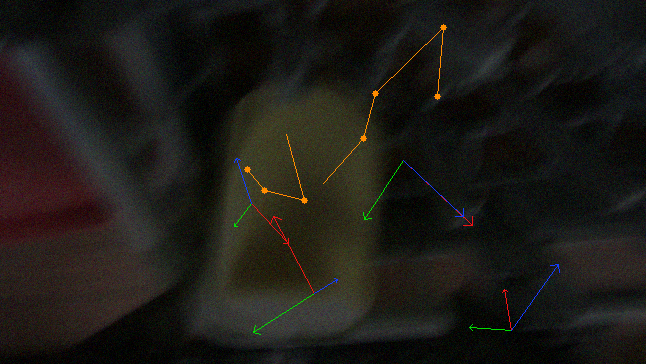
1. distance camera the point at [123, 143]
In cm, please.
Approximately 9.8 cm
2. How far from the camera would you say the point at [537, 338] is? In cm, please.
Approximately 6.3 cm
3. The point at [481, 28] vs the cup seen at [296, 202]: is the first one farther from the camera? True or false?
False
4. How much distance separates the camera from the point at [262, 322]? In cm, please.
Approximately 11.5 cm
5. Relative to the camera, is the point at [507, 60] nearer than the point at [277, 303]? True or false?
False
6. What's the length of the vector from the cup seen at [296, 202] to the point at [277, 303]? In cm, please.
Approximately 3.4 cm
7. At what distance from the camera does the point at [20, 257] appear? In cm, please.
Approximately 26.6 cm
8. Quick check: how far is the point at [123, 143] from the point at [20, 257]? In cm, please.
Approximately 26.1 cm
